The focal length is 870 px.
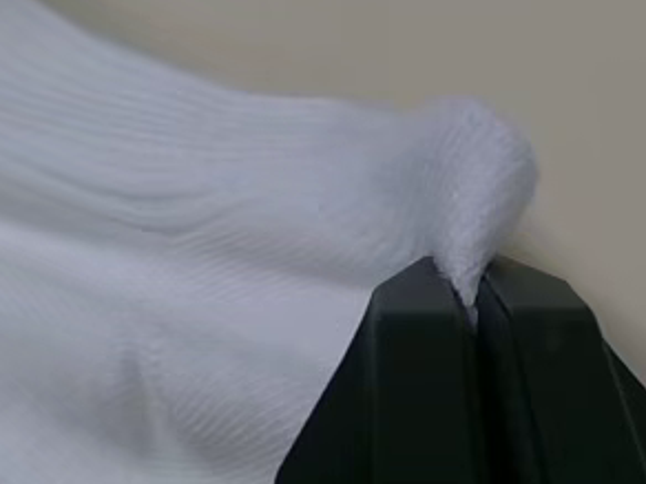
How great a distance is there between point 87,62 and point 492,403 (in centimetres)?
10.3

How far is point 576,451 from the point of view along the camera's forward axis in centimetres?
6.0

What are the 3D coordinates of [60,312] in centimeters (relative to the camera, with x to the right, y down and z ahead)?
(-3.7, 1.0, 12.6)

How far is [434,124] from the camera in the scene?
0.330 feet

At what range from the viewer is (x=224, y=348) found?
0.115 m

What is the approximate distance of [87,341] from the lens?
0.122 metres

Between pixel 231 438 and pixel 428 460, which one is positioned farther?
pixel 231 438

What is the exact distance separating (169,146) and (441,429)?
8.5 cm

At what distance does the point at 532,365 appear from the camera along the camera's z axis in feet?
0.218

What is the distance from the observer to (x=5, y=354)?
12.5 cm

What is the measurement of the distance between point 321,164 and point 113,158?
0.034 meters

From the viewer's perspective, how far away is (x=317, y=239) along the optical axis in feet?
0.378

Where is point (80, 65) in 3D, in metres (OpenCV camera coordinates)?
(-0.040, -0.030, 0.146)

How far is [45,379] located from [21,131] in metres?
0.042

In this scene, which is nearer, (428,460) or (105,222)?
(428,460)

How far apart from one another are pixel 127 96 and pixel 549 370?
9.7 cm

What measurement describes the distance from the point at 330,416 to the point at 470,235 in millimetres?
26

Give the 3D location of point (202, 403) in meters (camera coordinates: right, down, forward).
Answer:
(-0.015, 0.020, 0.111)

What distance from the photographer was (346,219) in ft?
0.367

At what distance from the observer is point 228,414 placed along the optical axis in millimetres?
109
